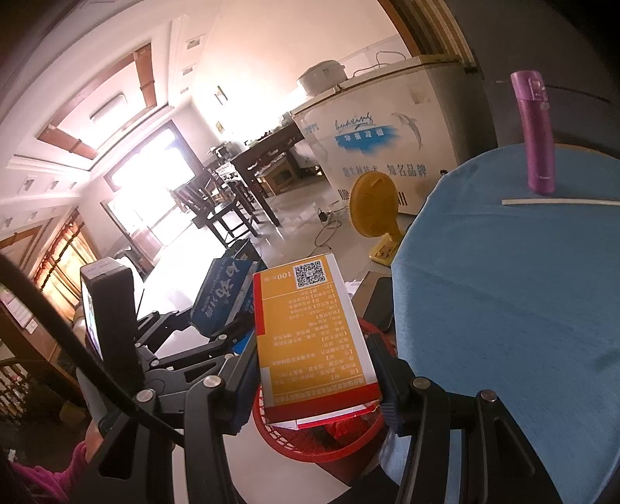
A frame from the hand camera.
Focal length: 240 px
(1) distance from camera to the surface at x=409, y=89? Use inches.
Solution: 27.5 in
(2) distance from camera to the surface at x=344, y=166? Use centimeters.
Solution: 142.8 cm
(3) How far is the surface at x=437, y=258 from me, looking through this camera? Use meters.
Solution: 0.300 m
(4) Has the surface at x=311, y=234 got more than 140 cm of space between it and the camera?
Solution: yes
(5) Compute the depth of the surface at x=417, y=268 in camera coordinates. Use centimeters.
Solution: 30.8 cm
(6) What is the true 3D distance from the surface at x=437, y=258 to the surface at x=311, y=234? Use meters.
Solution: 1.599 m
